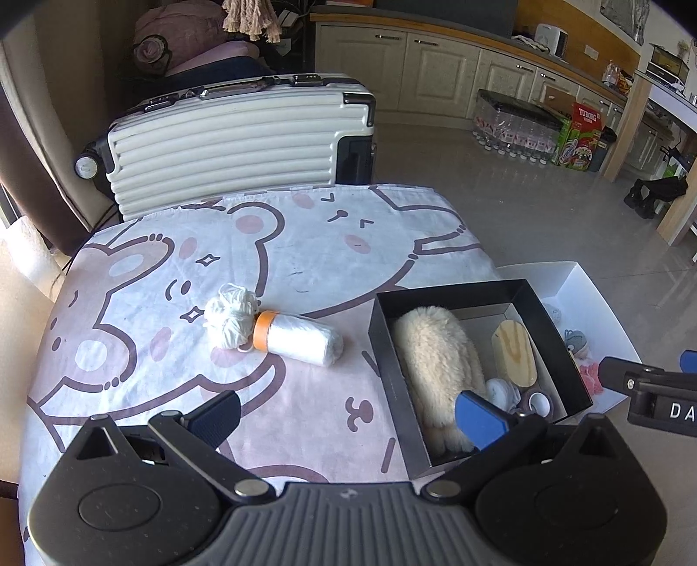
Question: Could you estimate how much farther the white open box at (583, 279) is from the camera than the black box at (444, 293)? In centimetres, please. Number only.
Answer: 22.4

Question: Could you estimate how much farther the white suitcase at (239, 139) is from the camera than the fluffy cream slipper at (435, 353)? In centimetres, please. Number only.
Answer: 16.9

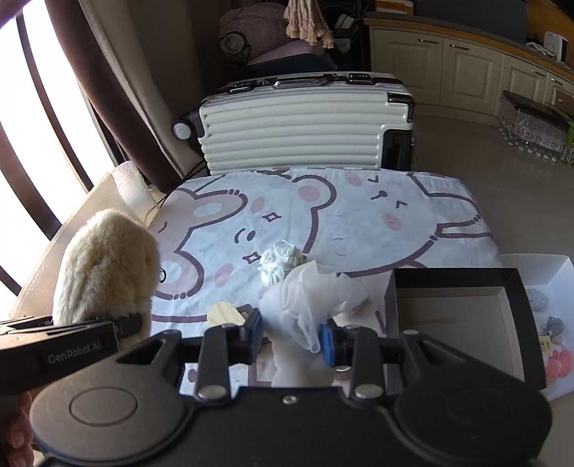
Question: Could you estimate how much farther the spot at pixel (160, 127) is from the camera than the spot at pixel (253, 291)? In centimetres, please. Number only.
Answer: 11.7

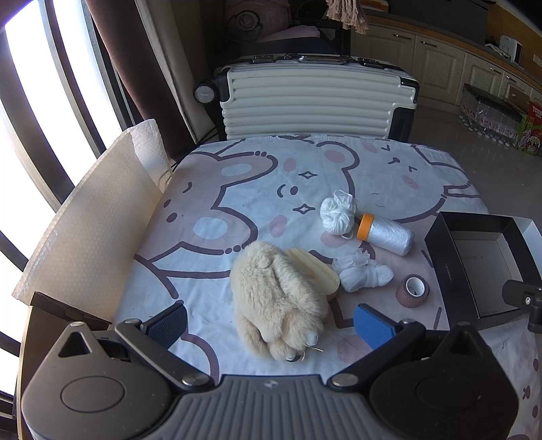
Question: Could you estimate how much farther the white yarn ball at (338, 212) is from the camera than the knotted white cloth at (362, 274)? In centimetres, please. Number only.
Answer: 6.3

